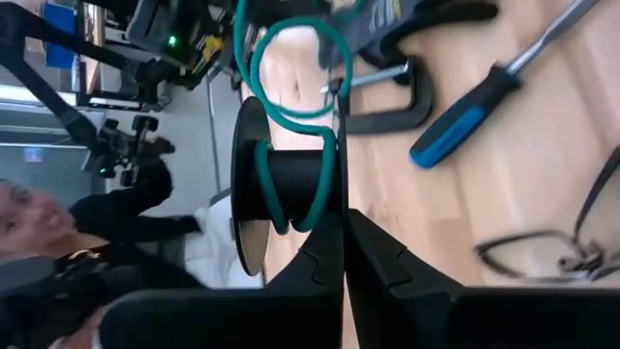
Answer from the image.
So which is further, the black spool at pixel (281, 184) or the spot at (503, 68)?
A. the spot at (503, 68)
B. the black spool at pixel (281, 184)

A

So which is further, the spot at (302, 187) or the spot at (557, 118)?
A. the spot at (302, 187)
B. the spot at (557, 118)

B

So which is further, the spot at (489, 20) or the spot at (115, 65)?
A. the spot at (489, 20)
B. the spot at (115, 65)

B

